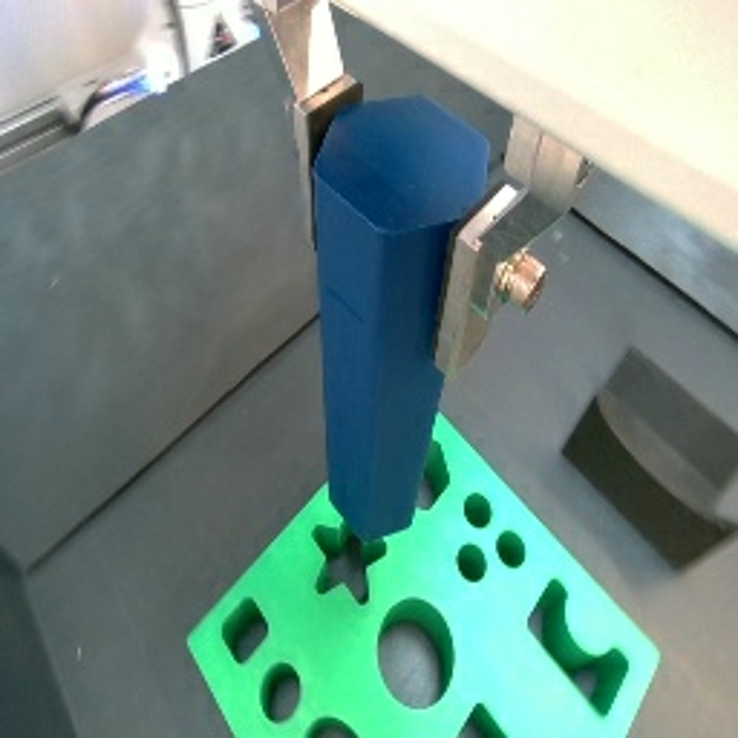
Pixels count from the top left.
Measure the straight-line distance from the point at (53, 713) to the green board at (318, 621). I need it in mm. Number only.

193

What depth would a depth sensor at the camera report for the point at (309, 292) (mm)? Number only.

481

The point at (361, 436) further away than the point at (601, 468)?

No

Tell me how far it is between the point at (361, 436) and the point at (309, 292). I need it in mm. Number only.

314

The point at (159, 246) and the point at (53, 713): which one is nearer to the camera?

point at (53, 713)

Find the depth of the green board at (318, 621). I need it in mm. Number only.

314

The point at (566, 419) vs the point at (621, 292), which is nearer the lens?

point at (566, 419)

